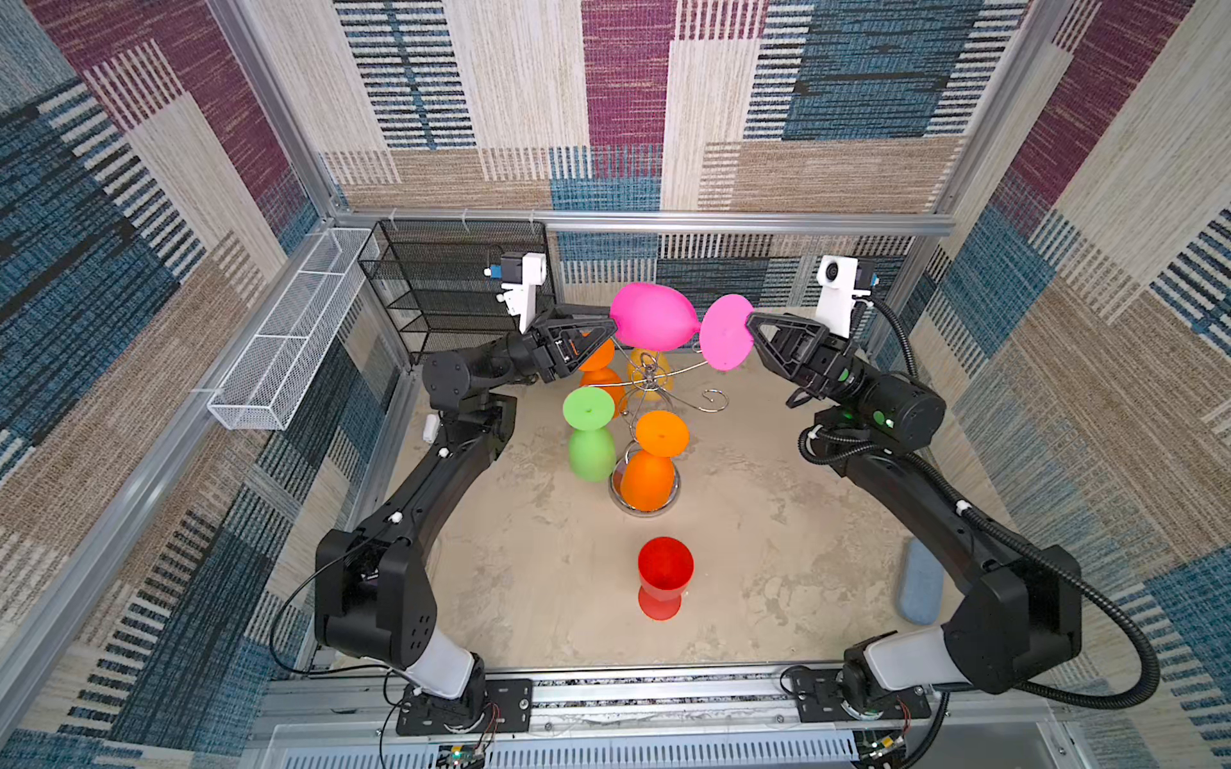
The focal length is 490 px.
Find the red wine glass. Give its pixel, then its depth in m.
(666, 565), 0.808 m
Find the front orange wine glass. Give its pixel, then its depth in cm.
(647, 482), 73.0 cm
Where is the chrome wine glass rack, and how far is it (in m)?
(647, 512), 0.965 m
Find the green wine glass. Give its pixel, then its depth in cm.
(592, 455), 77.5 cm
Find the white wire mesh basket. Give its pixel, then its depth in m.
(268, 382), 0.720 m
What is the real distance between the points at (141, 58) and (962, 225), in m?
1.289
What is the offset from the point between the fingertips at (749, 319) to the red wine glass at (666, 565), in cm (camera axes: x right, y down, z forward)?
-5.6, 35.8, 30.8
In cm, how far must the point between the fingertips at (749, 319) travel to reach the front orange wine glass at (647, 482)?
32.3
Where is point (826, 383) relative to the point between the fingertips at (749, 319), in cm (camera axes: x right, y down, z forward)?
7.8, 6.6, -0.3
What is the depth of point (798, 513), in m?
0.963
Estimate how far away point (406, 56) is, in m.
0.758
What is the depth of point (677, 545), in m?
0.748
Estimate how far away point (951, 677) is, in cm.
52.0
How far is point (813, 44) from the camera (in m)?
0.759
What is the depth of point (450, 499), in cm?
53.1
